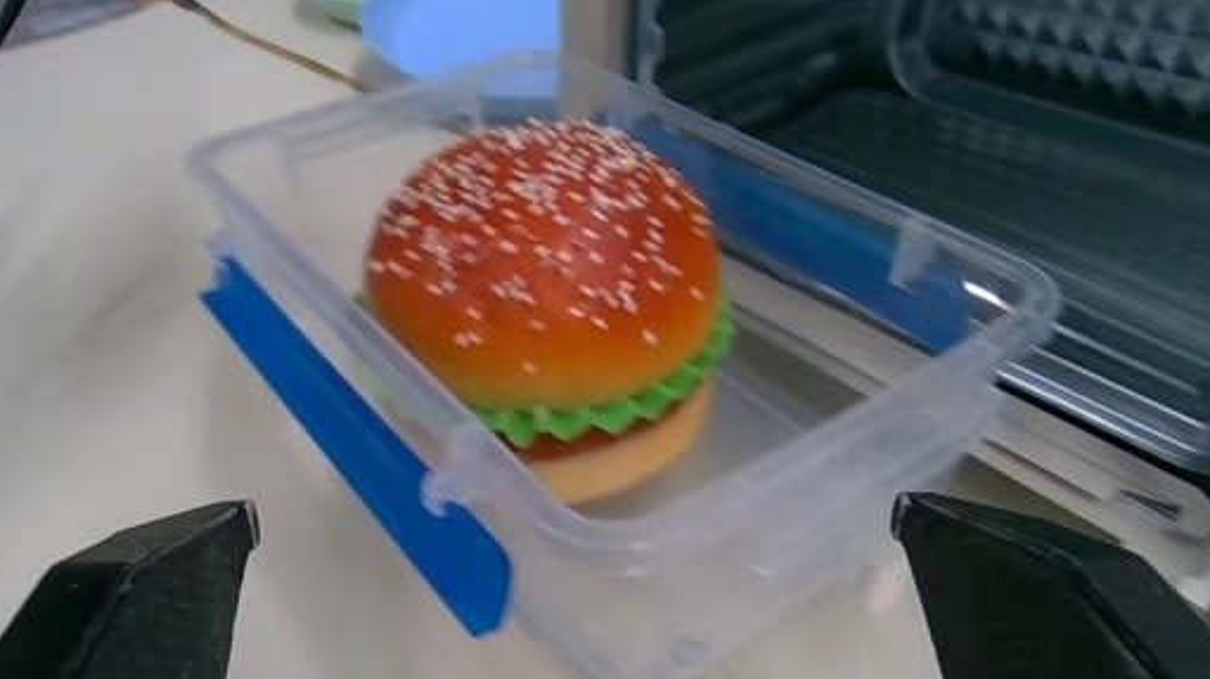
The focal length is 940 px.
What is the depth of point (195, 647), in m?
0.09
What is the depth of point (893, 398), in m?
0.19
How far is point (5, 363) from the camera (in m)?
0.36
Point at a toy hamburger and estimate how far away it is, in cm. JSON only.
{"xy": [543, 263], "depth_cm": 21.7}
